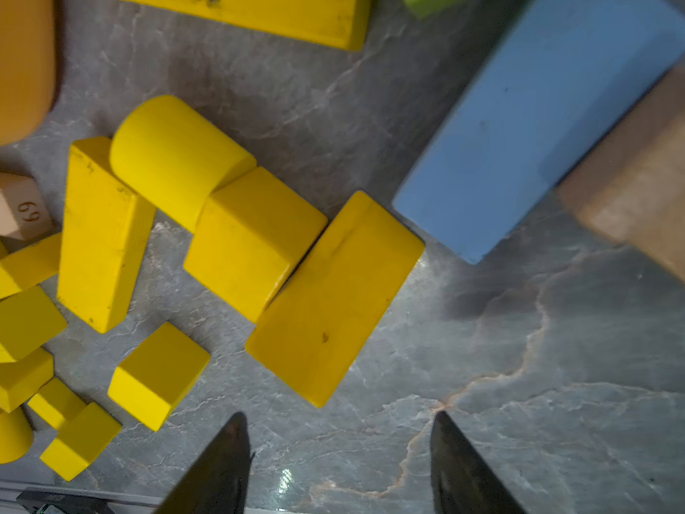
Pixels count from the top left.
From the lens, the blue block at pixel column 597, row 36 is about 6.3 centimetres away.
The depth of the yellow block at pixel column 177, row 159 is 9.2 centimetres.
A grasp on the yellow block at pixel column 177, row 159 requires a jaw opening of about 3.0 centimetres.
